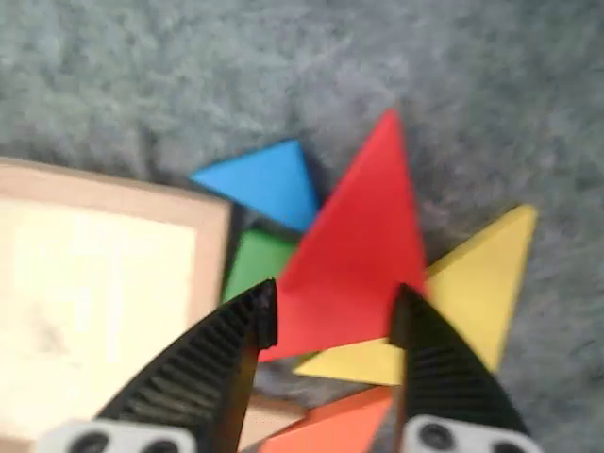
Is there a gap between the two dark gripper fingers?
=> Yes, they are apart.
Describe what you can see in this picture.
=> Several flat, brightly coloured pieces in red, yellow, blue, green and orange lie in an overlapping pile on a mottled grey surface. A shallow, pale wooden tray or box sits to their left. Two dark gripper fingers reach in from the bottom, over the pile.
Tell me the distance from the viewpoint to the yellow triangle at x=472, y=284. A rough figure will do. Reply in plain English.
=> The scene depth at the yellow triangle at x=472, y=284 is 15 cm.
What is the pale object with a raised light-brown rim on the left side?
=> It looks like a shallow wooden tray or box.
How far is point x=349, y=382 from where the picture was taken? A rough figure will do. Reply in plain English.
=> In this image, the depth of point x=349, y=382 is roughly 16 cm.
